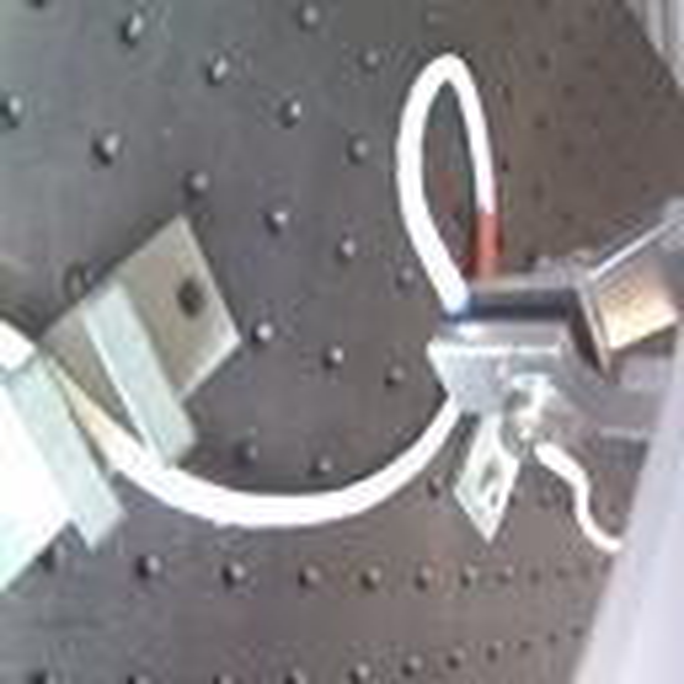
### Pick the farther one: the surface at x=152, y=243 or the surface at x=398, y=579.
I think the surface at x=398, y=579.

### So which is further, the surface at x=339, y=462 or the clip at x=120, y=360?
The farther one is the surface at x=339, y=462.

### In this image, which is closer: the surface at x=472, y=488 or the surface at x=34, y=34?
The nearer one is the surface at x=34, y=34.

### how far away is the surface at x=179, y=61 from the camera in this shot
Roughly 136 mm.

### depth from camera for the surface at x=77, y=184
Approximately 121 mm.

